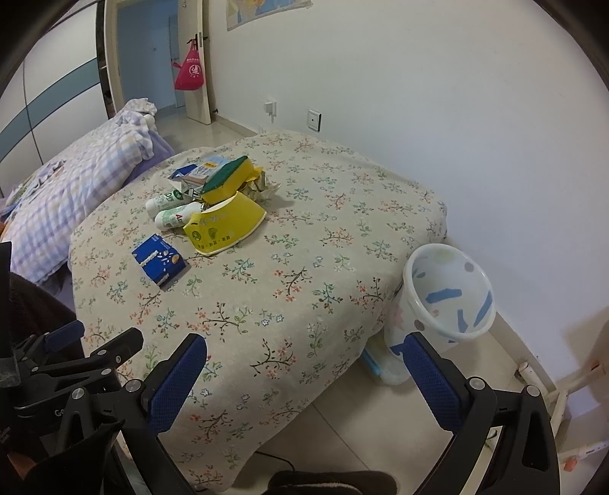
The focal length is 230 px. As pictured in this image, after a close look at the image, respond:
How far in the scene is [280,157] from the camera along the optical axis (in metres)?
0.558

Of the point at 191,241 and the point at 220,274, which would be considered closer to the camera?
the point at 220,274

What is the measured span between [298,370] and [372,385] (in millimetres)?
335

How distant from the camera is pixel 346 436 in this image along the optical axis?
430 mm

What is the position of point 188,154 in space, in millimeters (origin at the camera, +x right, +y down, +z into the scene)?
(-328, -317, 545)

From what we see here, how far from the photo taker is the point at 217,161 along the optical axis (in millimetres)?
406

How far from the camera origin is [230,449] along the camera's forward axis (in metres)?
0.231

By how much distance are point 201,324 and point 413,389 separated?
1.709ft

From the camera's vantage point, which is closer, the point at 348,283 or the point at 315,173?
the point at 348,283

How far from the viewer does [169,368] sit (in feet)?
0.246

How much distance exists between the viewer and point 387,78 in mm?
525

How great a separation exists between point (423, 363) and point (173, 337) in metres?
0.277

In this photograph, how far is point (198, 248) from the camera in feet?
1.092

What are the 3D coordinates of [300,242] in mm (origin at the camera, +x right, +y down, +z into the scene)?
(-8, -38, 358)

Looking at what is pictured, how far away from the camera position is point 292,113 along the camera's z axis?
3.227 ft

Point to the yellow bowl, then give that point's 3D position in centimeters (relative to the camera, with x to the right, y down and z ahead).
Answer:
(225, 225), at (-11.8, -6.2, 32.6)

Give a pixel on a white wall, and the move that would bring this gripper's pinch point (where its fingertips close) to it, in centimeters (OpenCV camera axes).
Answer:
(418,95), offset (32.4, -53.2, 35.4)

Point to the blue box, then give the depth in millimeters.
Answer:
(159, 263), 295 millimeters

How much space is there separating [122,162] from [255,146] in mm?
377

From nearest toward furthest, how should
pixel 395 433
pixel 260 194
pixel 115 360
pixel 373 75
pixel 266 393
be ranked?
1. pixel 115 360
2. pixel 266 393
3. pixel 260 194
4. pixel 395 433
5. pixel 373 75
